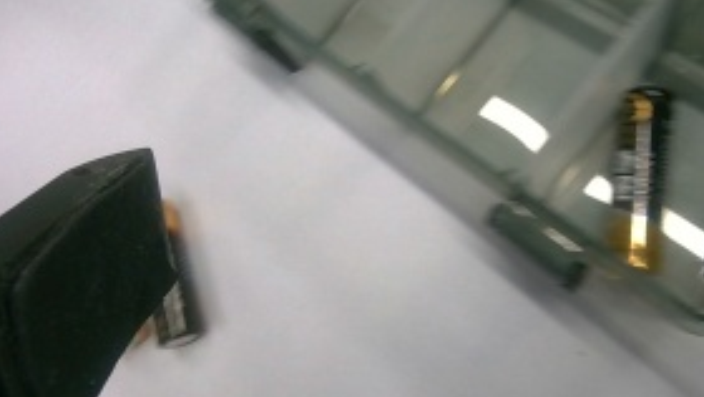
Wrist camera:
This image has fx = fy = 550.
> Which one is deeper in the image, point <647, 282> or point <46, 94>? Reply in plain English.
In terms of distance to the camera, between point <46, 94> and point <647, 282> the larger belongs to point <46, 94>.
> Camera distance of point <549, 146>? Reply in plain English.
Point <549, 146> appears at a camera distance of 121 millimeters.
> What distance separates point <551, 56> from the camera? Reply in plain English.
The range from the camera to point <551, 56> is 163 millimeters.
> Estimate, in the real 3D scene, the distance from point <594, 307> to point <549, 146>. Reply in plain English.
The vector from point <594, 307> to point <549, 146> has a length of 51 millimeters.
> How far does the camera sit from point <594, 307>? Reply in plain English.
From where the picture was taken, point <594, 307> is about 143 millimeters away.
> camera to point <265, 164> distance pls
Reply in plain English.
Point <265, 164> is at a depth of 193 millimeters.
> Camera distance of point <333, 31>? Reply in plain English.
In camera coordinates, point <333, 31> has a depth of 194 millimeters.
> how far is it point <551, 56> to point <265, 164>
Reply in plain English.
As the crow flies, point <551, 56> to point <265, 164> is 102 millimeters.
